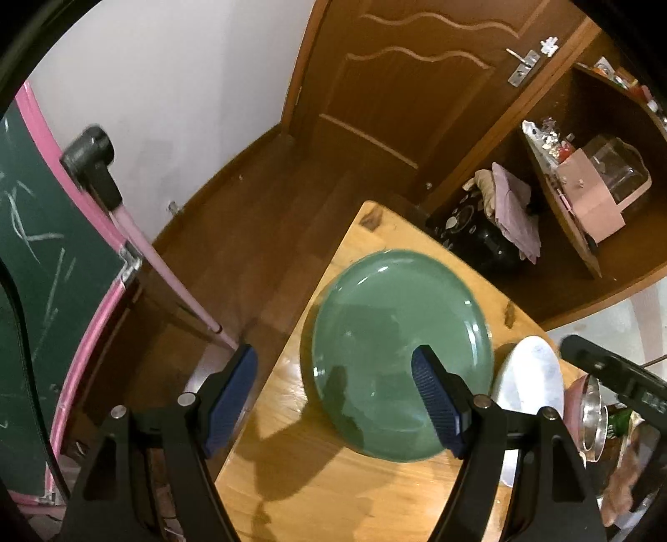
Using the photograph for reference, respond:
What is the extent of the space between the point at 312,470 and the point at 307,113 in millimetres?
1337

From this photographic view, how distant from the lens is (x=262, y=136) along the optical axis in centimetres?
106.1

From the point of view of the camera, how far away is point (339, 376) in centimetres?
17.1

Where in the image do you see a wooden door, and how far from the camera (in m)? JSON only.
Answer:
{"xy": [417, 75], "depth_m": 0.718}

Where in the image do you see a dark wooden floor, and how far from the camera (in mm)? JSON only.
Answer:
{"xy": [250, 234], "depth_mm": 943}

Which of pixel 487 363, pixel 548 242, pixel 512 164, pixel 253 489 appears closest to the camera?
pixel 253 489

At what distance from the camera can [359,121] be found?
1010 millimetres

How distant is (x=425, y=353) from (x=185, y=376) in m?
0.83

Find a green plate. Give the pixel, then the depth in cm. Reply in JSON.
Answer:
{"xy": [392, 334], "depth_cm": 20.0}

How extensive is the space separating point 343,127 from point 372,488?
1.28 metres

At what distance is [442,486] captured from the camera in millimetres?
165

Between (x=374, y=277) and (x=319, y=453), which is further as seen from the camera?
(x=374, y=277)

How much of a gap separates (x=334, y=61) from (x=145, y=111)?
80.5 cm

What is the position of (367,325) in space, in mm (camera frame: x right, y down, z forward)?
(27, 33, 195)

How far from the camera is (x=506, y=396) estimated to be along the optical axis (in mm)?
211

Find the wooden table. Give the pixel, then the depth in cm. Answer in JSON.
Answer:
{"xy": [334, 480], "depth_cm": 15.0}

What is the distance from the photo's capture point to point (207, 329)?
2.542 feet

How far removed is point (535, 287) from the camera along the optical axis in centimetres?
69.7

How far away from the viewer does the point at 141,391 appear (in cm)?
61.7

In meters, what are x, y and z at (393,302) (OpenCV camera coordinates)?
(0.051, 0.017, 0.208)

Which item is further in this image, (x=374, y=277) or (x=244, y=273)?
(x=244, y=273)
